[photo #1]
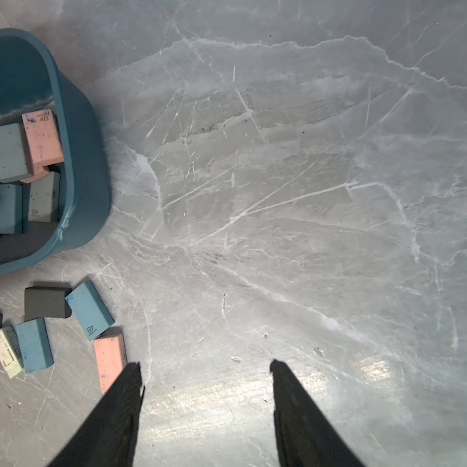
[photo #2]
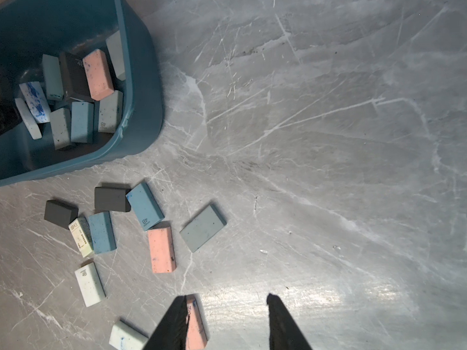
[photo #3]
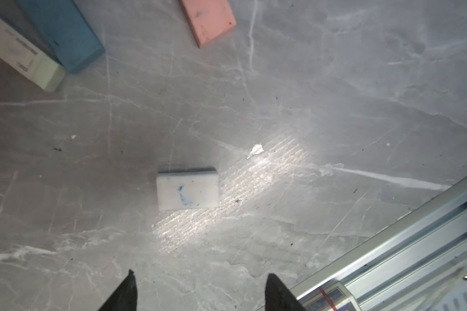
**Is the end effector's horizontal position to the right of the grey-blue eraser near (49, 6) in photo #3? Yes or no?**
yes

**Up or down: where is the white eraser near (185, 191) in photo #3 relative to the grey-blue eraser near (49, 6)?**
down

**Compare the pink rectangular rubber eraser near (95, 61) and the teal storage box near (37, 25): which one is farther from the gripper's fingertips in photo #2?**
the teal storage box

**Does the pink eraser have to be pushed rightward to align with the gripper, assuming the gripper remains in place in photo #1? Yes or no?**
yes

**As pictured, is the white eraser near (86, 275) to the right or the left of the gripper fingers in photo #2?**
left

